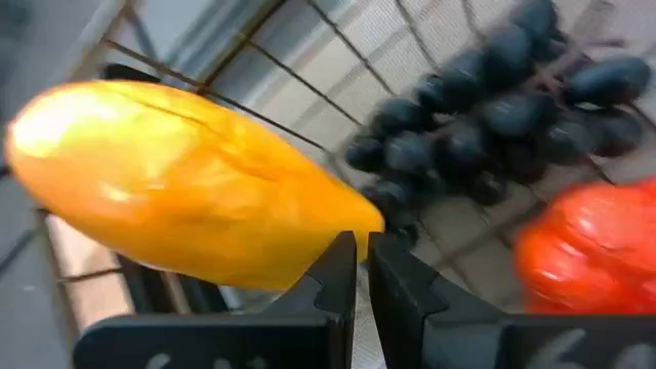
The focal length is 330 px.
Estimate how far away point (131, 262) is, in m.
0.25
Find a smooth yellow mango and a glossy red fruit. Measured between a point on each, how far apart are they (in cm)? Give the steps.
Smooth yellow mango: pixel (186, 185), depth ~ 8.9 cm
Glossy red fruit: pixel (589, 251), depth ~ 10.5 cm
Offset across the image ~ 12.4 cm
Depth offset = 10.5 - 8.9 = 1.6 cm
Distance = sqrt(offset across the image**2 + depth offset**2) = sqrt(12.4**2 + 1.6**2) = 12.5 cm
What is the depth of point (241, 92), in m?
0.24
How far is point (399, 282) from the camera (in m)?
0.07
